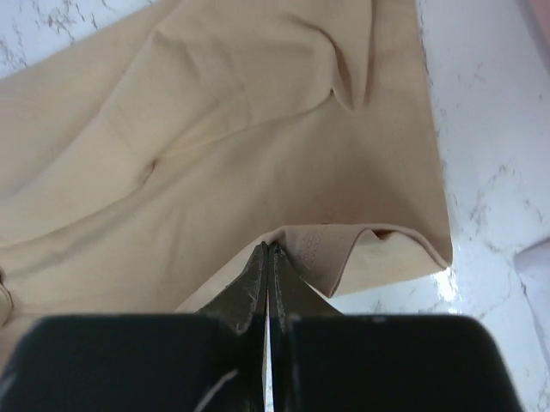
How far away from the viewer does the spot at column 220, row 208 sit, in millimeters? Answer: approximately 250 millimeters
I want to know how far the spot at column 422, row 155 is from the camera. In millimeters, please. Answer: approximately 202 millimeters
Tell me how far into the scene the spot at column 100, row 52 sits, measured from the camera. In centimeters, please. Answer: approximately 25 centimeters
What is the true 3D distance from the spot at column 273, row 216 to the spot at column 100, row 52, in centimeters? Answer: approximately 18 centimeters
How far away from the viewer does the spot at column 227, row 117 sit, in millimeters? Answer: approximately 230 millimeters
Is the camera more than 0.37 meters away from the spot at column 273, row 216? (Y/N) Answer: N
